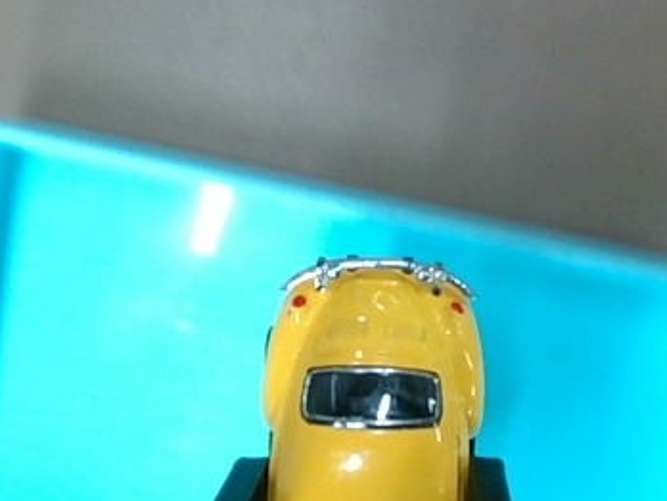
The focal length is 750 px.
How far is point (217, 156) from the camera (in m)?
0.290
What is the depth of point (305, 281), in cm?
16.6
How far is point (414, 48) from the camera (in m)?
0.289
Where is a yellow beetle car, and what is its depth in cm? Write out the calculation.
Pixel: (376, 373)
Edge pixels: (269, 463), (466, 469)
Apparent size = √((466 - 269)² + (469 - 463)²) = 197 px
Physical size ≈ 3.9 cm
Depth = focal length · physical size / apparent size = 750 · 3.9 / 197 = 14.8 cm
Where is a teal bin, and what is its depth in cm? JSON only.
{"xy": [35, 311], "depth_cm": 29.6}
